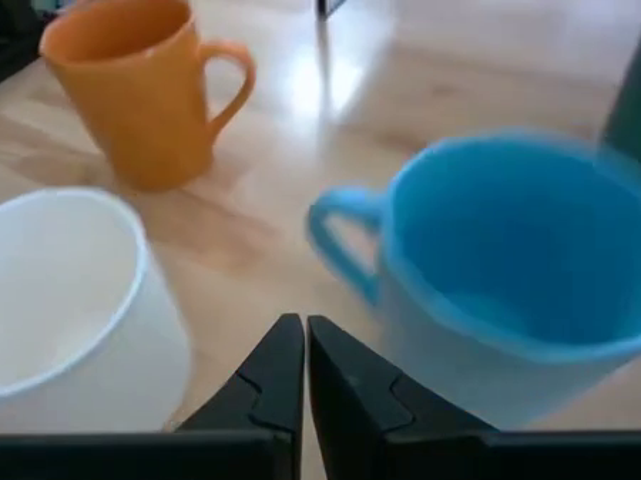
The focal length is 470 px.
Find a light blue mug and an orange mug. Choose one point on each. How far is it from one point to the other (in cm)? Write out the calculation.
Light blue mug: pixel (532, 285), depth ≈ 19.7 cm
Orange mug: pixel (154, 113), depth ≈ 25.8 cm
Offset in the image plane ≈ 19.9 cm
Depth offset = 25.8 - 19.7 = 6.1 cm
Distance = √(offset in the image plane² + depth offset²) = √(19.9² + 6.1²) = 20.8 cm
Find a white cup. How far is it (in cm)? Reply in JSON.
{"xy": [40, 336], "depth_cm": 21.6}
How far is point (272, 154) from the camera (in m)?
0.32
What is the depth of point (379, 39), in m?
0.40
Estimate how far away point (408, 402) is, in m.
0.07
